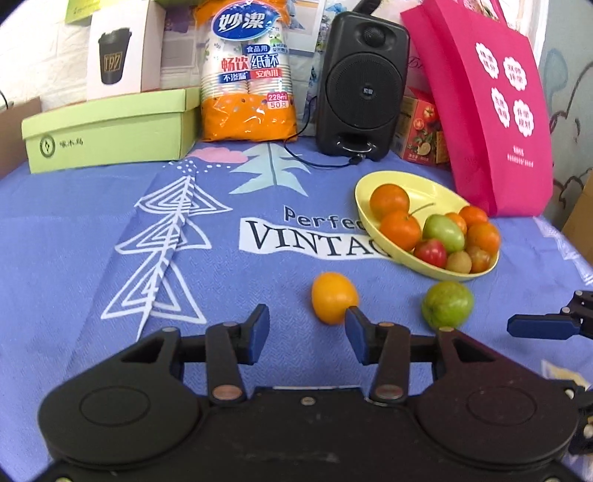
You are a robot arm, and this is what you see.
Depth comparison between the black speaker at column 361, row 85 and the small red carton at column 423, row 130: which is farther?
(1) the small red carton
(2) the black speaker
(1) the small red carton
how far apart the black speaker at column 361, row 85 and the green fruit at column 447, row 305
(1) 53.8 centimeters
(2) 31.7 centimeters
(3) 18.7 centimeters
(2) 31.7 centimeters
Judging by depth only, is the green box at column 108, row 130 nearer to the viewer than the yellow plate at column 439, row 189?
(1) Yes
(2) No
(1) Yes
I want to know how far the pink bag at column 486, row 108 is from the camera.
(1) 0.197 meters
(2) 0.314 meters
(2) 0.314 meters
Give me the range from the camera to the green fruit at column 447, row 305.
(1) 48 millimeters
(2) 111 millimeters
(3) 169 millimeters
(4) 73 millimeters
(3) 169 millimeters
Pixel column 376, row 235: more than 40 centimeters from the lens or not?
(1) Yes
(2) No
(2) No
